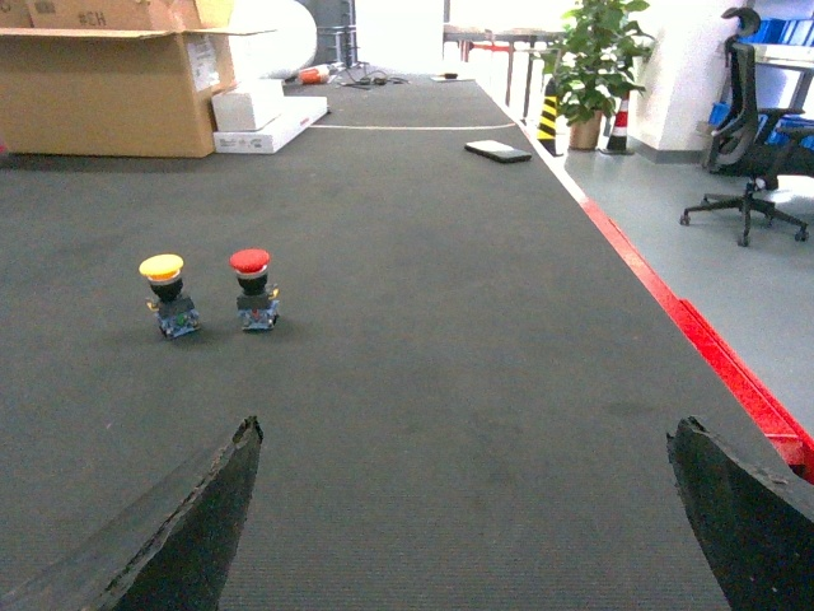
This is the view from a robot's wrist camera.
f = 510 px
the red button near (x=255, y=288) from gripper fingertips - 438 mm.
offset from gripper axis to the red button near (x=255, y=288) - 173 mm left, 158 mm down.
